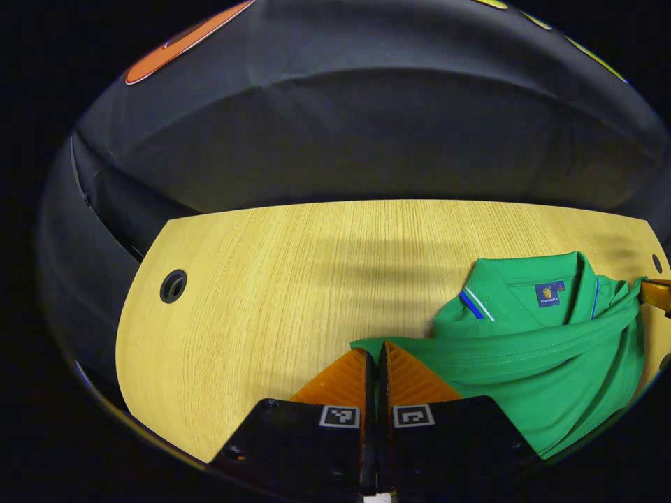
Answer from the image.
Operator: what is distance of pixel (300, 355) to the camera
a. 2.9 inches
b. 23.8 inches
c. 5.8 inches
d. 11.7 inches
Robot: c
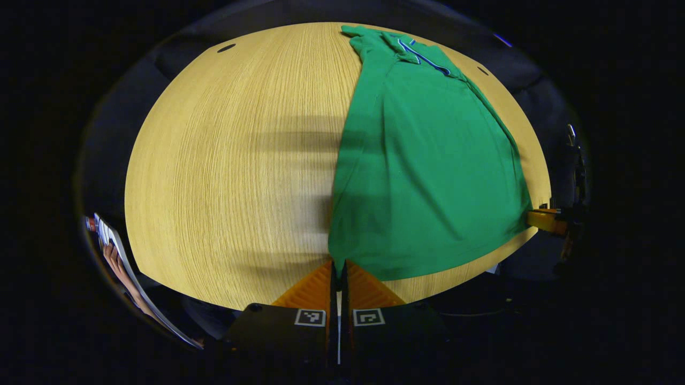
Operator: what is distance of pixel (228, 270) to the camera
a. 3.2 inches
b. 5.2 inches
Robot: b
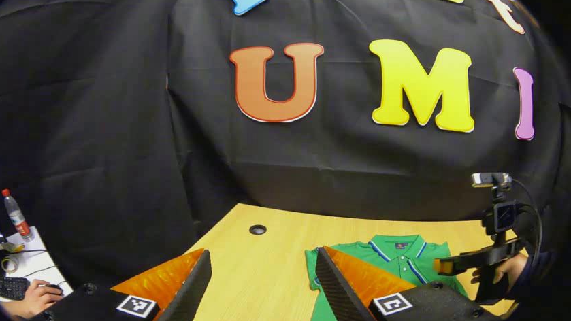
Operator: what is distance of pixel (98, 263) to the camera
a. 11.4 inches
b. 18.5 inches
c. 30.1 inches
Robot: b
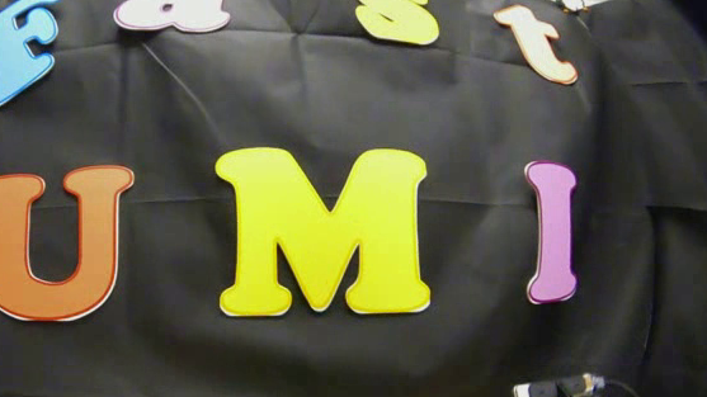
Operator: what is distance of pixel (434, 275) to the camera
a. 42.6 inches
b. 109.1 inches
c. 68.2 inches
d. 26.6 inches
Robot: d
